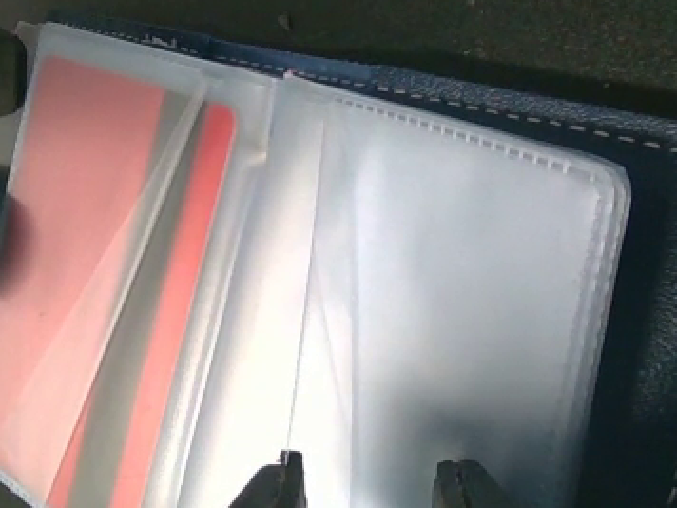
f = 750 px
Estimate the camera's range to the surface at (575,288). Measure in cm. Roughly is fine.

8 centimetres.

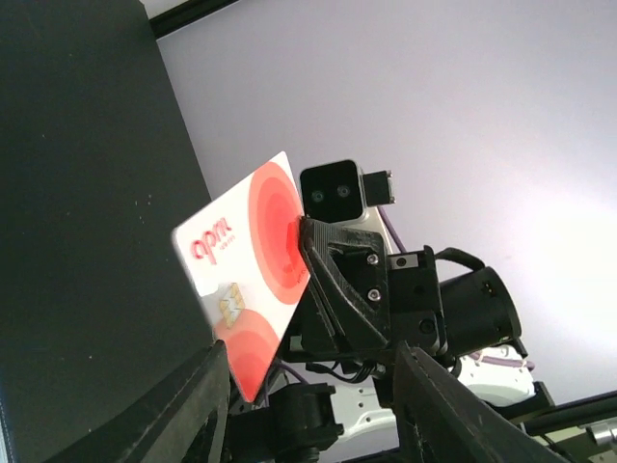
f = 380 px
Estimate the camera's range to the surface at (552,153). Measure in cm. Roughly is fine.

71 centimetres.

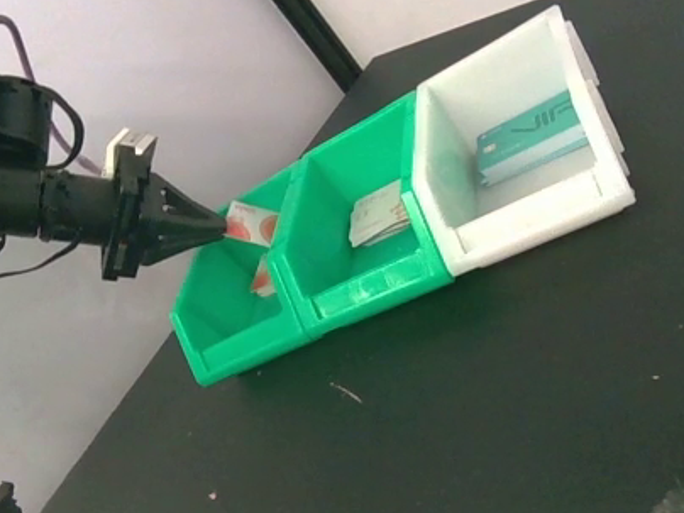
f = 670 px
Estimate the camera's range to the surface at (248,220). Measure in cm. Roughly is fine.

61 centimetres.

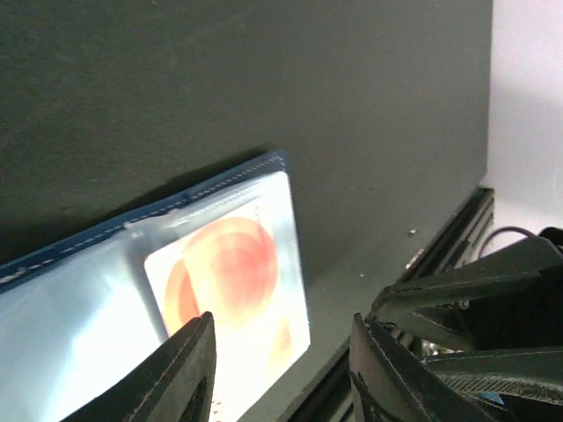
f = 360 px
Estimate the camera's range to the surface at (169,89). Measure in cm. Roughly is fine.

12 centimetres.

